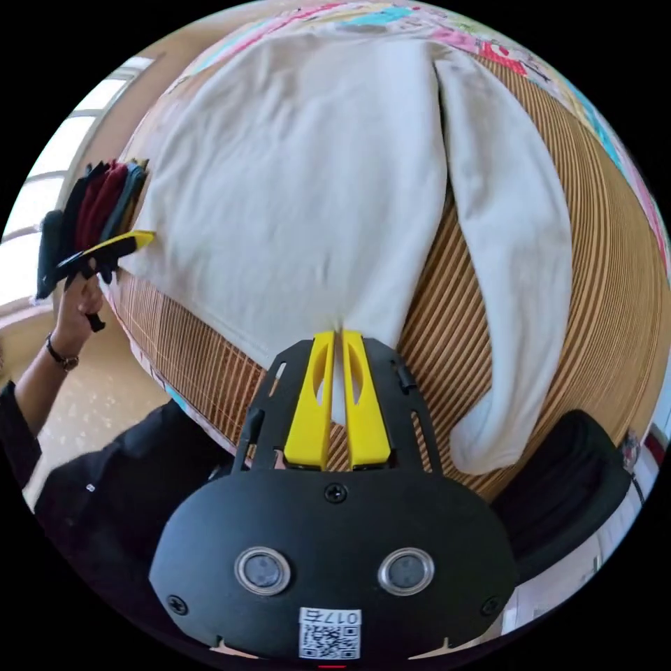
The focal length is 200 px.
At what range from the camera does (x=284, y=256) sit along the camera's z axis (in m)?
0.136

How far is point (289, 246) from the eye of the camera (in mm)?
134

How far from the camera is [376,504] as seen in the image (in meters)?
0.041

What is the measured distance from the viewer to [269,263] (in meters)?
0.140

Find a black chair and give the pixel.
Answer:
(566, 475)

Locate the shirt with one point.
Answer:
[300, 175]

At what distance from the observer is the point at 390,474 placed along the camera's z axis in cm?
4.8

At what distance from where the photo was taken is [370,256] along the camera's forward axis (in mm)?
119

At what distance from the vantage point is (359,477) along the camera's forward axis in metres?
0.048
